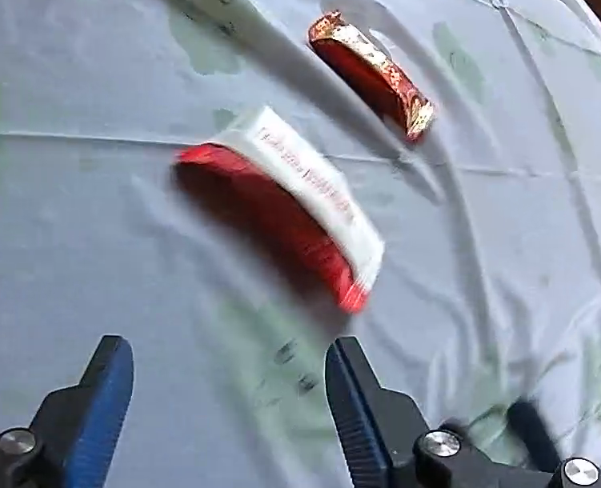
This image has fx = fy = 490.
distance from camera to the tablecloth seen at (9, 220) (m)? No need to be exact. Approximately 0.14 m.
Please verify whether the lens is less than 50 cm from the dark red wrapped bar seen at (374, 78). yes
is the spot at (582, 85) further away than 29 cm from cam yes
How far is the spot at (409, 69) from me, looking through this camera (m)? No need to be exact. The spot at (409, 69) sits about 0.28 m away.
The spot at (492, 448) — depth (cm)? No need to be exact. I'd estimate 21 cm.
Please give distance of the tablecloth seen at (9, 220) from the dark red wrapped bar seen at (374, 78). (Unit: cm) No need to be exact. Best guess: 18 cm.
